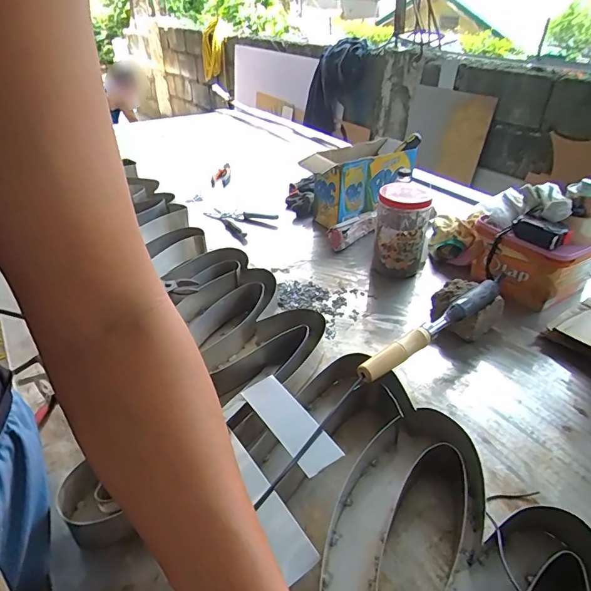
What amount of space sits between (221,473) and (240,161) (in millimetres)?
2040

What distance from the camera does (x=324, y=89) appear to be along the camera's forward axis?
2466mm

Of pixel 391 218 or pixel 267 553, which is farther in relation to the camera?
pixel 391 218

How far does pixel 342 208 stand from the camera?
1022 millimetres

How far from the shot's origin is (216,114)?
217.4 cm

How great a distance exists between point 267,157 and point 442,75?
0.855 m

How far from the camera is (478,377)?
0.680 m

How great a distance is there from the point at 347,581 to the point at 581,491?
1.012 feet

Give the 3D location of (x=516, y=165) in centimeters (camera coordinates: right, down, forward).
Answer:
(93.4, -55.0, 184.7)

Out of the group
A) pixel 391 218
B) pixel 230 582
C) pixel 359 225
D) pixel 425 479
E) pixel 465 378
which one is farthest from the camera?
pixel 359 225

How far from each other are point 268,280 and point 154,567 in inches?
18.72

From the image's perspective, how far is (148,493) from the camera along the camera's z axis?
0.272 m

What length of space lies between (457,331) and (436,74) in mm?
1708

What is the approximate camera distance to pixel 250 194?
2.159 m

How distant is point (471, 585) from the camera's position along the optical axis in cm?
43.3

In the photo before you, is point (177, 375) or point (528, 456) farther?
point (528, 456)

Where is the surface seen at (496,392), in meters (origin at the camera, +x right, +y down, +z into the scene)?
(0.300, 0.145, 0.652)

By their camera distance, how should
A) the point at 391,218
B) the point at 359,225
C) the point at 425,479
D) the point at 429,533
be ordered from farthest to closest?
1. the point at 359,225
2. the point at 391,218
3. the point at 425,479
4. the point at 429,533

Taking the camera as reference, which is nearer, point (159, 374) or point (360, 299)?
point (159, 374)

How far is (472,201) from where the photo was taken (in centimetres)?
120.5

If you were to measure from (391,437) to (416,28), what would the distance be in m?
2.125

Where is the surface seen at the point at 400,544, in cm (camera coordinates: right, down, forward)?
(11.2, 26.5, 46.5)

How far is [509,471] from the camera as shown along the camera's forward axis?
1.774 ft
